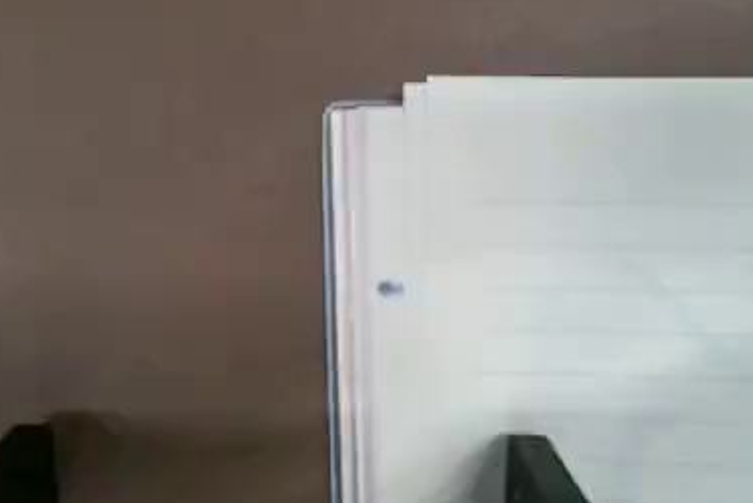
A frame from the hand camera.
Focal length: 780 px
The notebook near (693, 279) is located 3 in from the end effector's fingertips.
